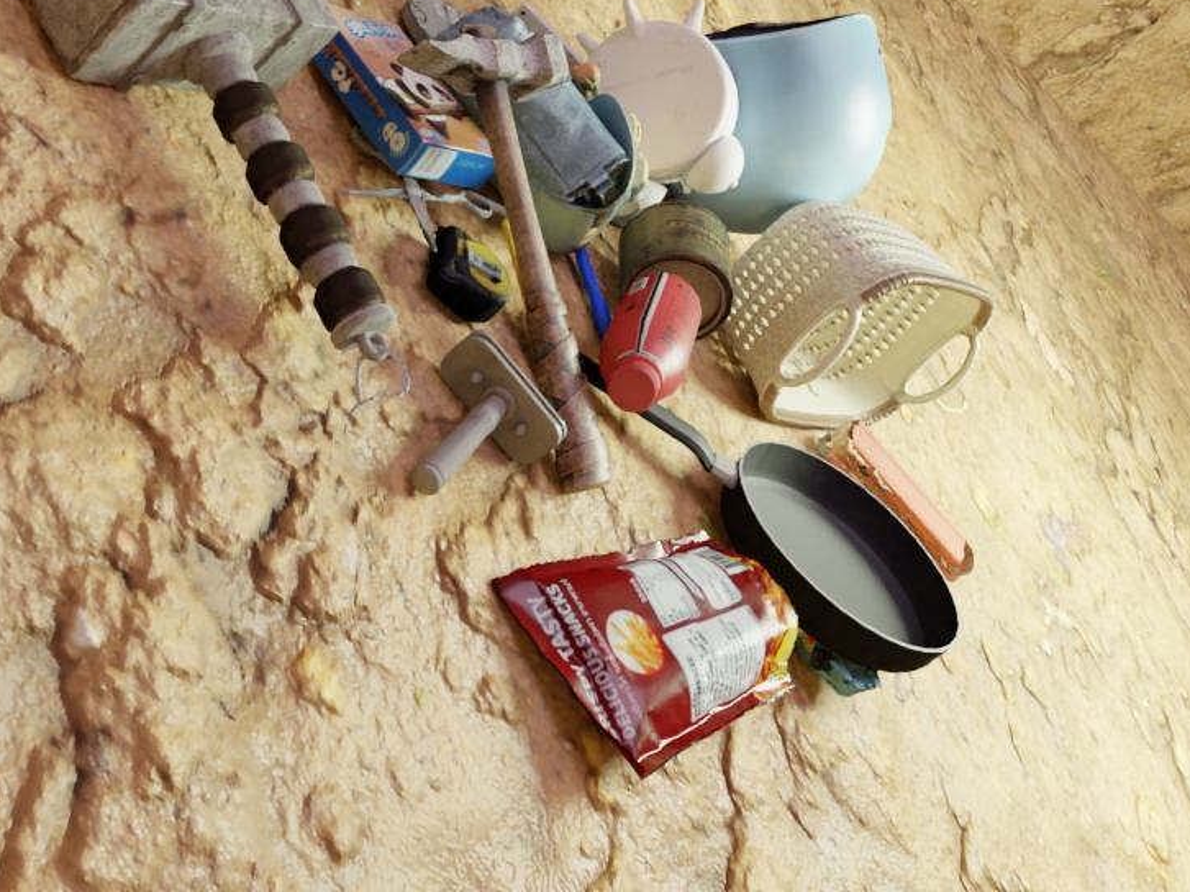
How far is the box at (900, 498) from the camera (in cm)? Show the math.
Endpoints: (833, 431), (972, 569)
True size ≈ 17.3 cm
Size in pixels = √((972 - 833)² + (569 - 431)²) = 196 px
Focal length ≈ 1500 px
Distance from the camera = focal length · true size / size in pixels = 1500 · 17.3 / 196 = 132.4 cm
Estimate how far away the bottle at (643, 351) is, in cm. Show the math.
Endpoints: (673, 273), (628, 412)
True size ≈ 10.3 cm
Size in pixels = √((673 - 628)² + (412 - 273)²) = 146 px
Distance from the camera = focal length · true size / size in pixels = 1500 · 10.3 / 146 = 105.8 cm
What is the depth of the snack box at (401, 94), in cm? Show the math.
Endpoints: (342, 17), (480, 188)
True size ≈ 15.3 cm
Size in pixels = √((480 - 342)² + (188 - 17)²) = 220 px
Distance from the camera = focal length · true size / size in pixels = 1500 · 15.3 / 220 = 104.3 cm
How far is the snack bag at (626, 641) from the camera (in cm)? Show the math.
Endpoints: (516, 569), (669, 760)
True size ≈ 14.9 cm
Size in pixels = √((669 - 516)² + (760 - 569)²) = 245 px
Distance from the camera = focal length · true size / size in pixels = 1500 · 14.9 / 245 = 91.2 cm
